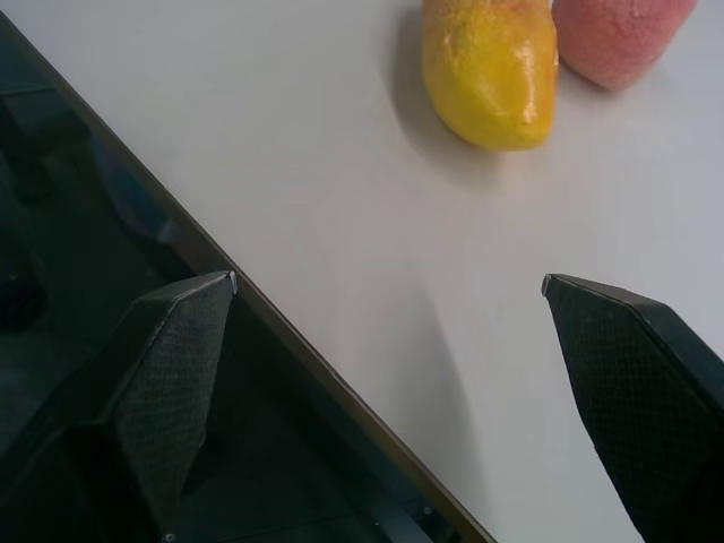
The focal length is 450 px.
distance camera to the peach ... 196 millimetres
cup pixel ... not found
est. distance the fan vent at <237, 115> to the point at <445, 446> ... not visible
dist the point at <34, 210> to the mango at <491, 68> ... 964 millimetres
